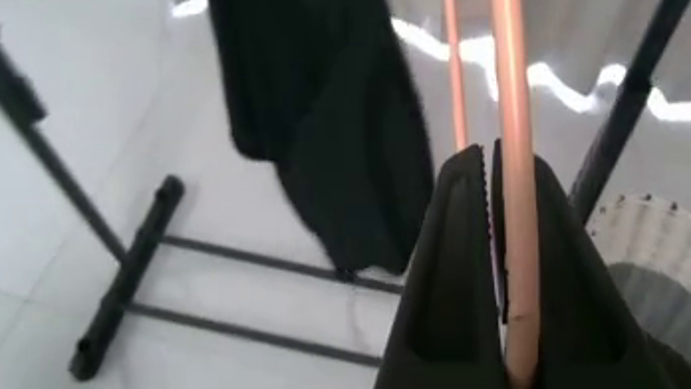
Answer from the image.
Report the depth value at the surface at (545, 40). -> 136.4 centimetres
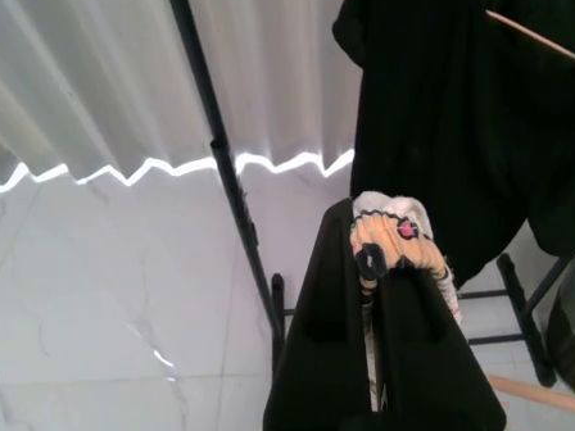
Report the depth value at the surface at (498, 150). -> 58.1 centimetres
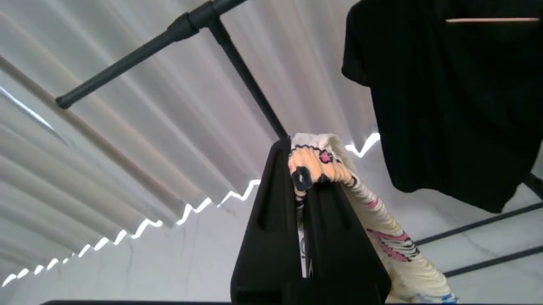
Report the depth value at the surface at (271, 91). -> 131.2 centimetres
